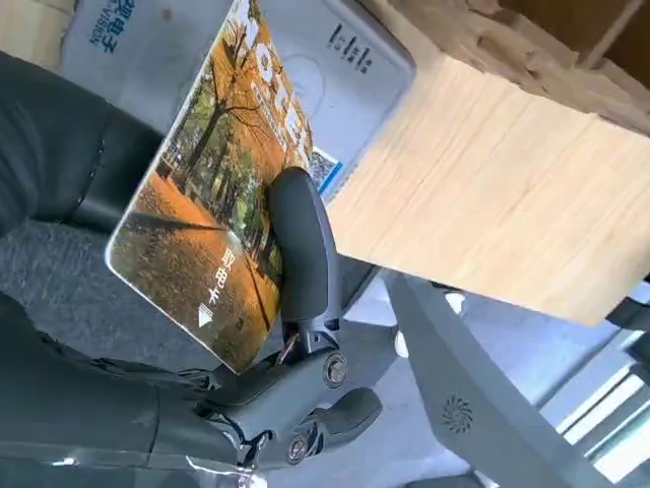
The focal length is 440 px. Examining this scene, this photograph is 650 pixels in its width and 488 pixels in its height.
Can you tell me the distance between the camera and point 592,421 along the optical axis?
331.9 cm

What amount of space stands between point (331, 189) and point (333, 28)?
69 mm

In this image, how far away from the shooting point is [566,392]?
10.484 ft

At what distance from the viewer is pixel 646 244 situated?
18.73 inches

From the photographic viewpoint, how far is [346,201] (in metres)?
0.255

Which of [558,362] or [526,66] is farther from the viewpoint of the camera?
[558,362]

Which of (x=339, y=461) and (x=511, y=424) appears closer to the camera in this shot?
(x=511, y=424)

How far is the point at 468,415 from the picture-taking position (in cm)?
120.3

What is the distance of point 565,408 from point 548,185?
3607 mm

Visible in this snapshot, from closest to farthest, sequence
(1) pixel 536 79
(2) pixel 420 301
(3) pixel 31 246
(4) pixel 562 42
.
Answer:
(4) pixel 562 42
(1) pixel 536 79
(3) pixel 31 246
(2) pixel 420 301

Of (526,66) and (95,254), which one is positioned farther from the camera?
(95,254)

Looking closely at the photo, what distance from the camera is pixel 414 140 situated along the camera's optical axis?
0.253 meters

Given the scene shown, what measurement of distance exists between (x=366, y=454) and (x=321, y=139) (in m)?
2.670

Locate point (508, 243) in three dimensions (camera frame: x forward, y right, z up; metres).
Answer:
(0.358, 0.145, 0.000)

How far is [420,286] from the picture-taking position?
1495 mm

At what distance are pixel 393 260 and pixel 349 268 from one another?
3.728ft

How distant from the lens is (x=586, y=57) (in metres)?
0.114

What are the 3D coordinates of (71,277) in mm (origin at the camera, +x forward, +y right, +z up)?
(1046, -626, -81)

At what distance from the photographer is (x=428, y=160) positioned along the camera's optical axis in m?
0.266

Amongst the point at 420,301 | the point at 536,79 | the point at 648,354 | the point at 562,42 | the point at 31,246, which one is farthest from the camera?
the point at 648,354

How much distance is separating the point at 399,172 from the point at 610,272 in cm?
34.4

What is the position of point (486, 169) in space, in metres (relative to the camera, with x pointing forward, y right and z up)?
(0.294, 0.106, 0.049)

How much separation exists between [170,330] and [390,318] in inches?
32.03
